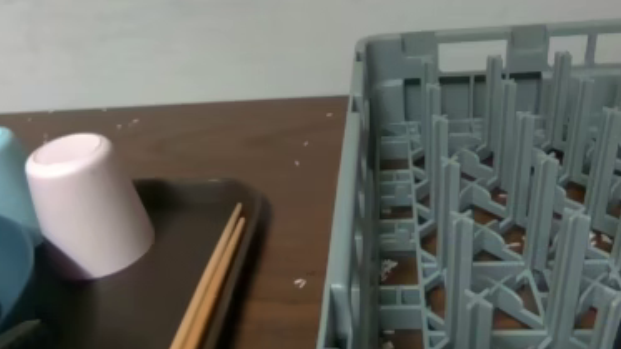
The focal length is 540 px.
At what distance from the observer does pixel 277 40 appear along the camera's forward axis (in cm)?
58.7

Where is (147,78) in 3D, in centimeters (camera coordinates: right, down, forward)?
(-18.7, -11.1, 63.1)

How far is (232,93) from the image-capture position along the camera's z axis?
0.627 metres

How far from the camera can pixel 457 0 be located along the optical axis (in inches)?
21.27

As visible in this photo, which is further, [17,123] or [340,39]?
[17,123]

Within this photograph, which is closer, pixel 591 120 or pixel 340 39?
pixel 591 120

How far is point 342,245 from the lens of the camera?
0.705 ft

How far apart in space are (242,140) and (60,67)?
10.16 inches

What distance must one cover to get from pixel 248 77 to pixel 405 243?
321mm

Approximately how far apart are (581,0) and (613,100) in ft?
0.500

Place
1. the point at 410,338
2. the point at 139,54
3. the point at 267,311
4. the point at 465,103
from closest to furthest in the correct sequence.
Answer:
1. the point at 410,338
2. the point at 267,311
3. the point at 465,103
4. the point at 139,54

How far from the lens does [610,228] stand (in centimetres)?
34.8

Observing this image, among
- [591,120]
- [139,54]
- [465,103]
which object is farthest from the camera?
[139,54]

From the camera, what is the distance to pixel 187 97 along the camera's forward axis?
25.02 inches

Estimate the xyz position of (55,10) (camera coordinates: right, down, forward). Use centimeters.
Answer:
(-28.0, -18.1, 60.4)

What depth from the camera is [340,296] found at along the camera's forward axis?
19.8 cm

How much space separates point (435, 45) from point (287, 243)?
0.695ft

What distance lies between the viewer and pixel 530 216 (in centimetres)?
30.6

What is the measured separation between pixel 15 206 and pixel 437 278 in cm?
30.0

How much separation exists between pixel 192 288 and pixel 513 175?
0.231m

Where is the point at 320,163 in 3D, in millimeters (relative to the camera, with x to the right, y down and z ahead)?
(10, -10, 484)

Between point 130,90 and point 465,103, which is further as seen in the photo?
point 130,90

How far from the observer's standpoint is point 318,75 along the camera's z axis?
60.1cm
